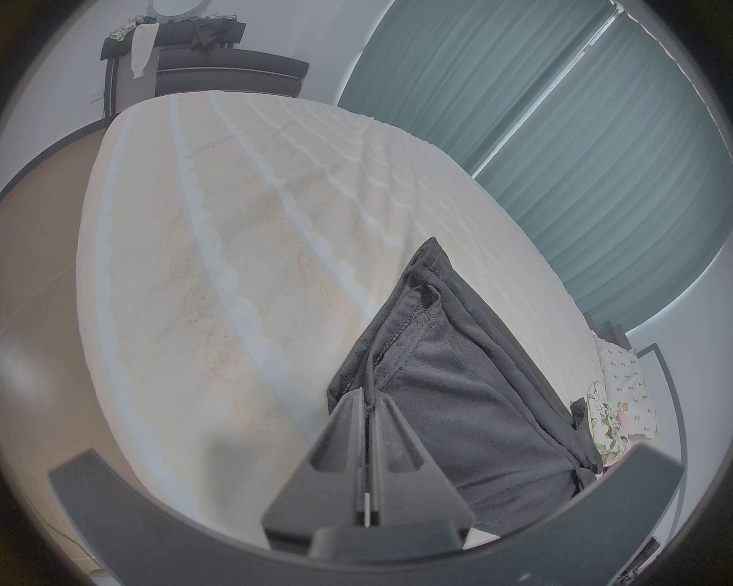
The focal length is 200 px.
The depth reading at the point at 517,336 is 233 millimetres.
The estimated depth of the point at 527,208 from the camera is 1086 millimetres.
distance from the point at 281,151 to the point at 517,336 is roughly 402 millimetres
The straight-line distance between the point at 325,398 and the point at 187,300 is 94 millimetres.
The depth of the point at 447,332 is 175 millimetres.
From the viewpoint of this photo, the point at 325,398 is 99 millimetres away.
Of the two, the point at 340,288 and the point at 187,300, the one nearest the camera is the point at 187,300.
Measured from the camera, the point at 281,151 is 207 millimetres away.
